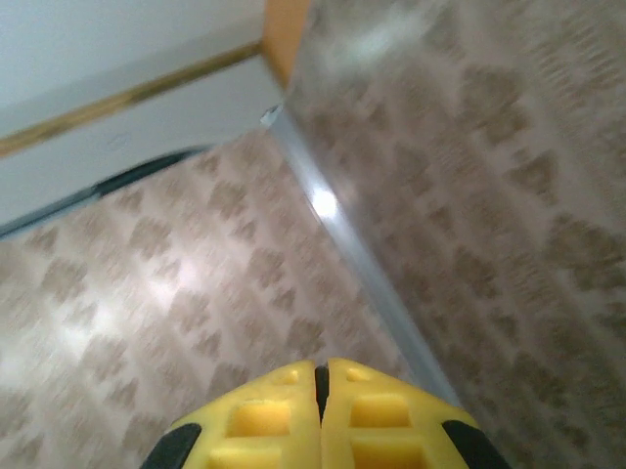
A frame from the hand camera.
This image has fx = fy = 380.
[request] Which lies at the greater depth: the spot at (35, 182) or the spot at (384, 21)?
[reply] spot at (35, 182)
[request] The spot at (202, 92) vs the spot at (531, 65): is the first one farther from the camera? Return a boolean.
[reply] true
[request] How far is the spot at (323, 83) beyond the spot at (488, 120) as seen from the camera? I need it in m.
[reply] 0.197
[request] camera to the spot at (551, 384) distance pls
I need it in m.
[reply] 0.410
